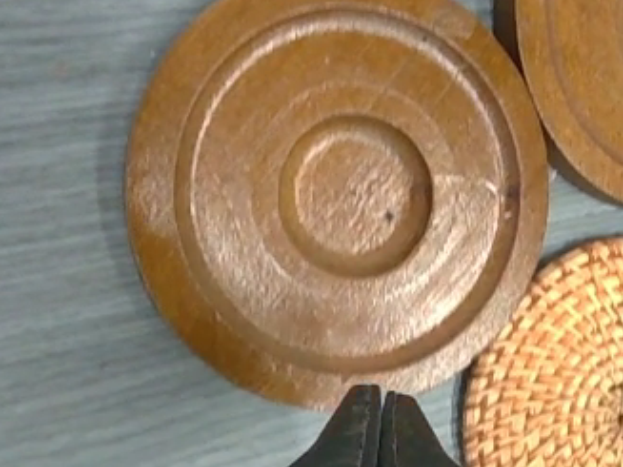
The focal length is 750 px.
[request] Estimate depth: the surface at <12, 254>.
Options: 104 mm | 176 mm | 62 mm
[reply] 176 mm
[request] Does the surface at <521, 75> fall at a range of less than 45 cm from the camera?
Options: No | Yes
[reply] Yes
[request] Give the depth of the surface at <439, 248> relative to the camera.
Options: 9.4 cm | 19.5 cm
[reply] 19.5 cm
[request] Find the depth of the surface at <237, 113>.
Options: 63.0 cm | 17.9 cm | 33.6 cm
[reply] 17.9 cm
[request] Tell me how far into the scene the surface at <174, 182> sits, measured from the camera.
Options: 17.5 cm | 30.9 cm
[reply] 17.5 cm
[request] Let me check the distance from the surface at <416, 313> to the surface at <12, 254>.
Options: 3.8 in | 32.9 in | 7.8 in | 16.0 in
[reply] 3.8 in
